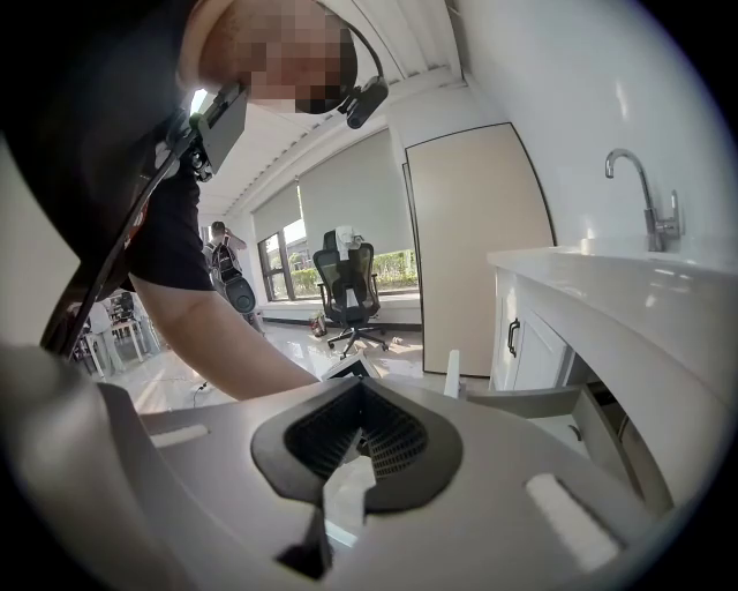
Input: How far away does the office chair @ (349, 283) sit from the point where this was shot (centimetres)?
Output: approx. 152.3 centimetres
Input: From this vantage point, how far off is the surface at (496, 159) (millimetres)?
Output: approx. 873 millimetres
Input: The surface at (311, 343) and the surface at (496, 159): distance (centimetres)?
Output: approx. 258.8 centimetres
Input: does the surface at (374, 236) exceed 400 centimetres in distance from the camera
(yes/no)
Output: no
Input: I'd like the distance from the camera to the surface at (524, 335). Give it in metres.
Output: approx. 0.393 metres
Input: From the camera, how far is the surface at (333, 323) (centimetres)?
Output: approx. 247.3 centimetres
